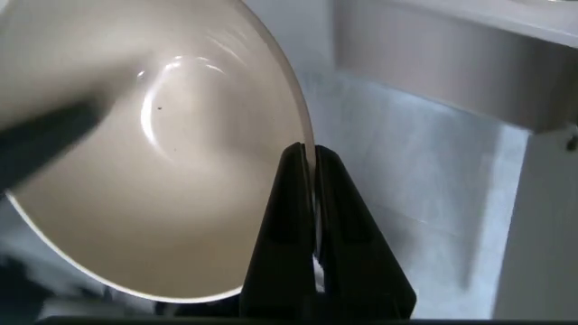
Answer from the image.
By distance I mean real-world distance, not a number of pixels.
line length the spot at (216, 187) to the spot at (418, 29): 51.5 centimeters
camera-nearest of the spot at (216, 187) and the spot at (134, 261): The spot at (134, 261)
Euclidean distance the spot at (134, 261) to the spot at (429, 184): 61.7 centimeters
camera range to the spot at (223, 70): 15.4 centimeters
